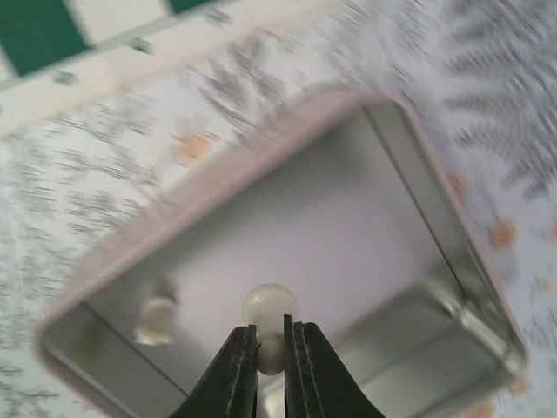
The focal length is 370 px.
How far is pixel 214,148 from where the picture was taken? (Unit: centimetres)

18.9

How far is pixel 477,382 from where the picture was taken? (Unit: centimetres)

20.6

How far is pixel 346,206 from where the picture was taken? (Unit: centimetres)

21.2

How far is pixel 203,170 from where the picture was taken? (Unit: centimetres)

19.2

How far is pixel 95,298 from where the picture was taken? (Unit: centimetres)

20.3

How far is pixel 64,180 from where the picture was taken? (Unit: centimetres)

18.2

